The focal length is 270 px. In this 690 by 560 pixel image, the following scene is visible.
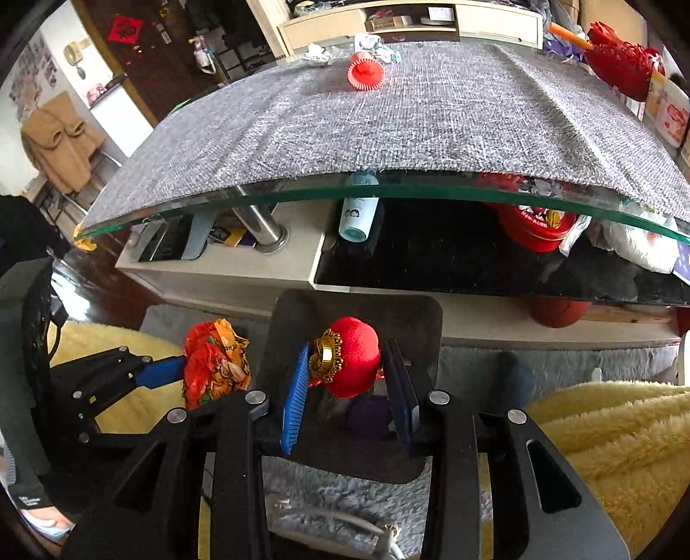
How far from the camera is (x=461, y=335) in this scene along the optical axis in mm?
408

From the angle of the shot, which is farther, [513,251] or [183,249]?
[183,249]

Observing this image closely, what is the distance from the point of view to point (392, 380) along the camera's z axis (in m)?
0.091

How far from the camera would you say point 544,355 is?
38.5 cm

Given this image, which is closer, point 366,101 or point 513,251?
point 366,101

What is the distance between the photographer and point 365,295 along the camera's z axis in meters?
0.290

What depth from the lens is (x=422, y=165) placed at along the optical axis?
0.465ft

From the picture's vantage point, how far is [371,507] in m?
0.344

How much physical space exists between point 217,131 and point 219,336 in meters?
0.266

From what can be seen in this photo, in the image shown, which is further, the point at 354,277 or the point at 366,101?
the point at 354,277

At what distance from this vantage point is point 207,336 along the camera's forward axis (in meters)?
0.152

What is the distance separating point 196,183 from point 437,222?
0.288m

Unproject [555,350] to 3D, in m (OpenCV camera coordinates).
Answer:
(0.408, 0.130, 0.381)

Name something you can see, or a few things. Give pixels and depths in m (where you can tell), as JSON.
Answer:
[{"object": "orange-red ribbed cup", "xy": [367, 71], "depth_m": 0.201}, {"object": "bin", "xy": [357, 306], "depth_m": 0.287}, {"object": "grey cloth", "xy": [388, 112], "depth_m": 0.184}, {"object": "gold ring", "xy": [327, 356]}, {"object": "red tin", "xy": [535, 224], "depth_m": 0.242}]

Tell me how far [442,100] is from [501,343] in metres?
0.387

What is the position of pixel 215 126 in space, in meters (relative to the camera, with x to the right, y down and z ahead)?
(-0.177, -0.216, 0.286)

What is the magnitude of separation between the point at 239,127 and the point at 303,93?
0.086 m

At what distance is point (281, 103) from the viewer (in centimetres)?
25.1
